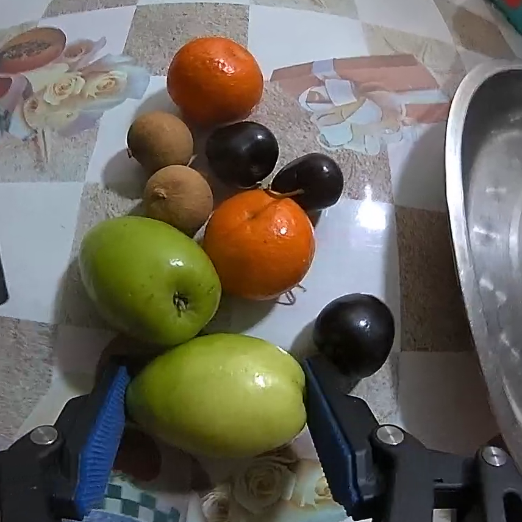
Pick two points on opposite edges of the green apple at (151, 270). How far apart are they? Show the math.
True size ≈ 3.5 cm
Edge pixels: (121, 332), (173, 227)
Apparent size = sqrt((173 - 121)^2 + (332 - 227)^2) = 117 px
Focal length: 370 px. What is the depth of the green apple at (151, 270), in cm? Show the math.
Distance = focal length * true size / apparent size = 370 * 3.5 / 117 = 11.1 cm
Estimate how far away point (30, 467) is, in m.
0.062
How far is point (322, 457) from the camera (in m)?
0.086
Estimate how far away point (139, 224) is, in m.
0.110
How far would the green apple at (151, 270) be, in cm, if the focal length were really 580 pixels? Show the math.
Distance = focal length * true size / apparent size = 580 * 3.5 / 117 = 17.4 cm
